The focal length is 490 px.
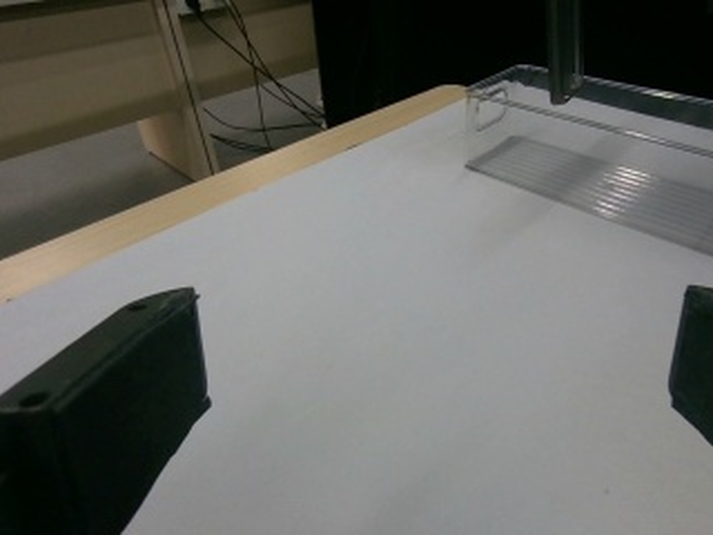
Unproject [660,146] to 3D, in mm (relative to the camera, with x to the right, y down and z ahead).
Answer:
(214, -86, 321)

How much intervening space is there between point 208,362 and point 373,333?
0.097 meters

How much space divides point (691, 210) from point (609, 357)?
0.178 meters

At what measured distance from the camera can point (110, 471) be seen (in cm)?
6.5

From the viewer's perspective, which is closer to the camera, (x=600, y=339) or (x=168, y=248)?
(x=600, y=339)

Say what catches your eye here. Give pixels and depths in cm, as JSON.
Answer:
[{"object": "tray", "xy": [707, 119], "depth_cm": 35.2}]

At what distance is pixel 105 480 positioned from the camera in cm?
6.4

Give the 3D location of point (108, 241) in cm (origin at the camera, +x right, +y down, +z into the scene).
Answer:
(-21.1, -2.2, 43.1)

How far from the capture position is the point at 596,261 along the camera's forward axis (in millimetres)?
330

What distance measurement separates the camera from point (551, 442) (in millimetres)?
228

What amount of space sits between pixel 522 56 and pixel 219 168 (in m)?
1.147

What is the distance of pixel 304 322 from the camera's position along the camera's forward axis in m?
0.308

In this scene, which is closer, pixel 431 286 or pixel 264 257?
pixel 431 286

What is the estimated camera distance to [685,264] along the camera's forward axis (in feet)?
1.050

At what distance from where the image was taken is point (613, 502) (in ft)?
0.664

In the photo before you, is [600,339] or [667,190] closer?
[600,339]

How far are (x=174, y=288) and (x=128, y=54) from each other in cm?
140.9

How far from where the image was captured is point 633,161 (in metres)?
0.346
